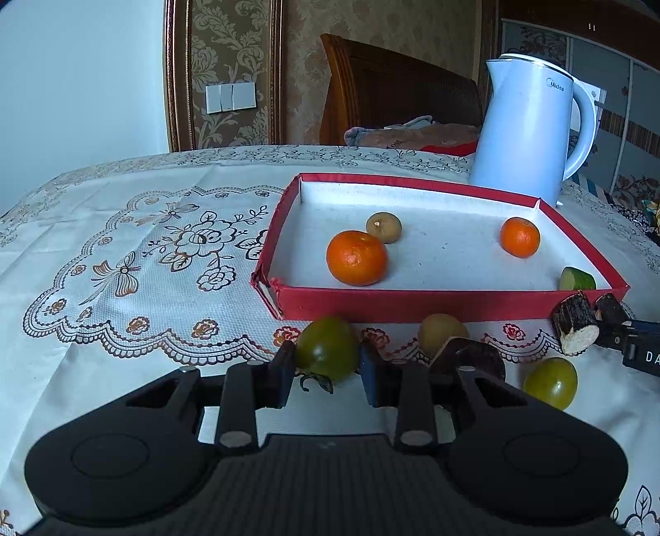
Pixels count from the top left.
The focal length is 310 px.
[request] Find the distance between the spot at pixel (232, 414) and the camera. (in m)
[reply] The spot at pixel (232, 414) sits about 0.070 metres away.
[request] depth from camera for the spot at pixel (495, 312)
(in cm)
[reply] 19.1 centimetres.
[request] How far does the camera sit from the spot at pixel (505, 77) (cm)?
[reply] About 30.9 centimetres from the camera.
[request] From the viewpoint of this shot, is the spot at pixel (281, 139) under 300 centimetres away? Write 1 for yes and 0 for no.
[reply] 1
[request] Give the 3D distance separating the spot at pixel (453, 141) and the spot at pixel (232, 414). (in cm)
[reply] About 150.7 centimetres, straight-line.
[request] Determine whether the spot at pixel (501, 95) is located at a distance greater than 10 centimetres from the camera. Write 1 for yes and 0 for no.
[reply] 1
